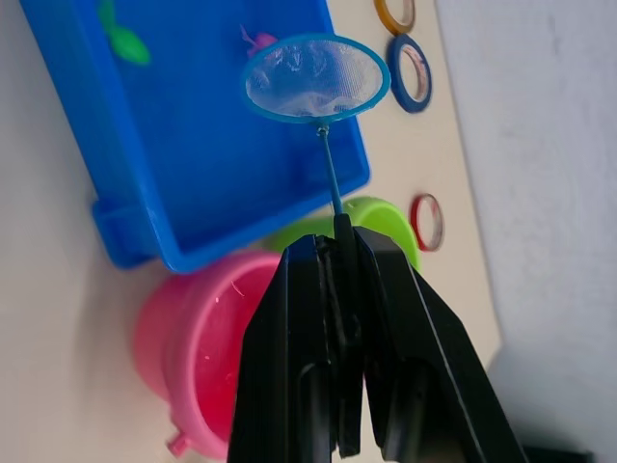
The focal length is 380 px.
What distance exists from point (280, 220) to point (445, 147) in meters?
0.472

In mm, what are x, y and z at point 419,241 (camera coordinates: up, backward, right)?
(-18, -525, 155)

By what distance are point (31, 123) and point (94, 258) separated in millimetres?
83

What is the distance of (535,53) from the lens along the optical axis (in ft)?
1.901

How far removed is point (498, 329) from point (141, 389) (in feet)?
2.398

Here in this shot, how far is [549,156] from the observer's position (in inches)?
24.14

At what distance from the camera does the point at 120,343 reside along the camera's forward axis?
23.8 centimetres

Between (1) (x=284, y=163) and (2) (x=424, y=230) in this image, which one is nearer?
(1) (x=284, y=163)

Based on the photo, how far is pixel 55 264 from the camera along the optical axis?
0.704 feet

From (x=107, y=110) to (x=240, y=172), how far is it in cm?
13.0

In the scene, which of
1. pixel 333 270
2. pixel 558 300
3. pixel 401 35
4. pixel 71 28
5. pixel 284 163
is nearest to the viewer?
pixel 333 270

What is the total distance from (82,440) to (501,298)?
0.740 m

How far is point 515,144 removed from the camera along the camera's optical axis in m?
0.640

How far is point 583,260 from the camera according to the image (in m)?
0.637

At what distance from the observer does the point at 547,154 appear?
0.616 meters

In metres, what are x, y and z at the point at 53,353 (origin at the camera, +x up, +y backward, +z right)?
(-0.071, -0.213, -0.146)

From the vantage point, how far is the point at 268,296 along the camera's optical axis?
0.225ft

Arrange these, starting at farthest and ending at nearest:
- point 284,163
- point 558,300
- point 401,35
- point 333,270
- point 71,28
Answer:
point 558,300
point 401,35
point 284,163
point 71,28
point 333,270

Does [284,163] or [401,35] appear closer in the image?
[284,163]

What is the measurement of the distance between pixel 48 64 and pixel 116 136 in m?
0.080

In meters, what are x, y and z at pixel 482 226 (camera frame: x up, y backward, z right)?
(0.005, -0.722, 0.334)

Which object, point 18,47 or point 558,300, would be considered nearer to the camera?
point 18,47

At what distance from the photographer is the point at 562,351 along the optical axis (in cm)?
72.0
